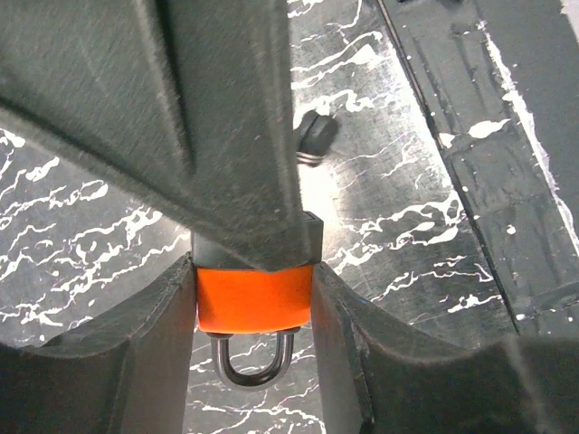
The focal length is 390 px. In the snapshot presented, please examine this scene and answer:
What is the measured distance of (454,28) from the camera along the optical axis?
34.3 centimetres

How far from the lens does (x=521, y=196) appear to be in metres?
0.348

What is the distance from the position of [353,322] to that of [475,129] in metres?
0.316

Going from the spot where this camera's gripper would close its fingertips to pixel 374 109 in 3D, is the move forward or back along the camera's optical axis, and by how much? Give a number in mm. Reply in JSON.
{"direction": "forward", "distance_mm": 214}

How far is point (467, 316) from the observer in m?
0.364

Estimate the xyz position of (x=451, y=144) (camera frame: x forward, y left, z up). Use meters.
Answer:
(0.354, -0.142, 0.064)

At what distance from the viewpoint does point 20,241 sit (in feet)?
1.509

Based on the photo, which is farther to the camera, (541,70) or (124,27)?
(541,70)

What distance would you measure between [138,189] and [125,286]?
40.2 centimetres

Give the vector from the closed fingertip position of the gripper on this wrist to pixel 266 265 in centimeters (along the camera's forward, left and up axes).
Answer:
(-5.4, -0.8, 0.7)

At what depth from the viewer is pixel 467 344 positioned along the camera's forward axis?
0.367 m

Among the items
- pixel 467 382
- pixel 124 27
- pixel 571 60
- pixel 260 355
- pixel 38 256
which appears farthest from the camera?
pixel 38 256

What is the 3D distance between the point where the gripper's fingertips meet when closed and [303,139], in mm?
248

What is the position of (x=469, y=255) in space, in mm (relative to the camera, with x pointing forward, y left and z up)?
(359, -159, -34)

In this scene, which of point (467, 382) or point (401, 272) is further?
point (401, 272)

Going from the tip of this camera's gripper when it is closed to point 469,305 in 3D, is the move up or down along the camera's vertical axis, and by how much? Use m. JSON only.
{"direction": "down", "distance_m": 0.060}

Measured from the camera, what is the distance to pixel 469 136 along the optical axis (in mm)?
351

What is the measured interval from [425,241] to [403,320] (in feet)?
0.254

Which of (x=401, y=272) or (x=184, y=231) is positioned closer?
(x=401, y=272)

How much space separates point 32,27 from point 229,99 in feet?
0.115

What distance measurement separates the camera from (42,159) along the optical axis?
0.441 meters

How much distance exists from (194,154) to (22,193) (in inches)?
19.08

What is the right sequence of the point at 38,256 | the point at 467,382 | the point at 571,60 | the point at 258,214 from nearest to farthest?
the point at 467,382 < the point at 258,214 < the point at 571,60 < the point at 38,256

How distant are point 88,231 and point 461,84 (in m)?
0.414

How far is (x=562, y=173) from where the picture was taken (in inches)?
13.26

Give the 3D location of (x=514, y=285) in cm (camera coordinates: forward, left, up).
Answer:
(35.5, -19.6, -6.0)

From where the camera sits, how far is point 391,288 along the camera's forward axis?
37.6 centimetres
